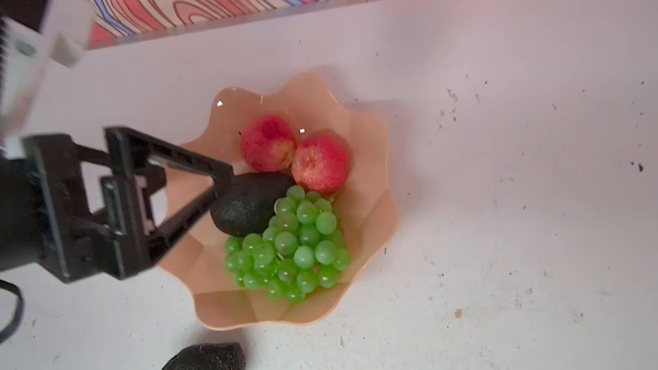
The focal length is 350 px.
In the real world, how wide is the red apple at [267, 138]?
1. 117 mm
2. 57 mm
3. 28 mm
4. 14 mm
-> 2
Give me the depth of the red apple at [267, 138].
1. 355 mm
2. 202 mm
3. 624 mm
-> 1
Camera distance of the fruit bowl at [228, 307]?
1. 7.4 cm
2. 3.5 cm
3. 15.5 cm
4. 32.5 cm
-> 4
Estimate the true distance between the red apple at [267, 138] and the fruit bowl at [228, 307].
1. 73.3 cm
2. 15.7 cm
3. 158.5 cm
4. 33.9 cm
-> 2
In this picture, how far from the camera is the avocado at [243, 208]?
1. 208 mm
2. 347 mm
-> 2
